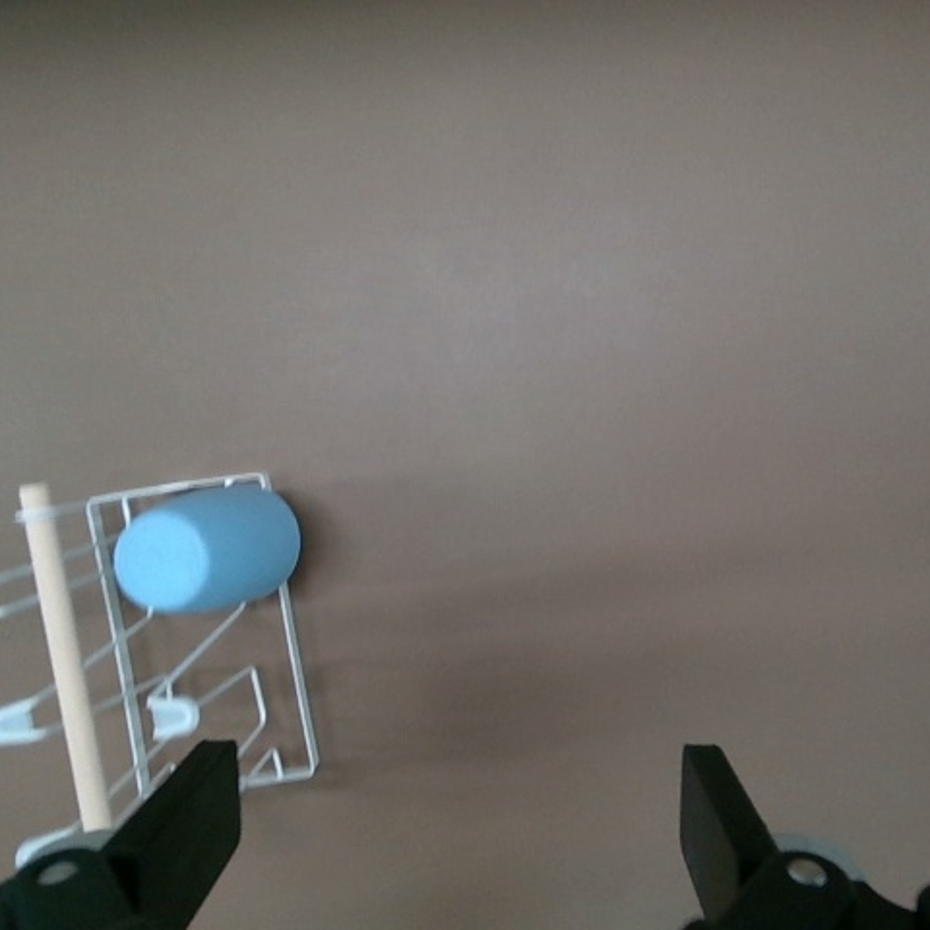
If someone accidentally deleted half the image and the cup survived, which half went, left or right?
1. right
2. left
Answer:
1.
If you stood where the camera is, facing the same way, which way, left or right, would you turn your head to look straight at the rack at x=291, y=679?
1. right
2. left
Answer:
2.
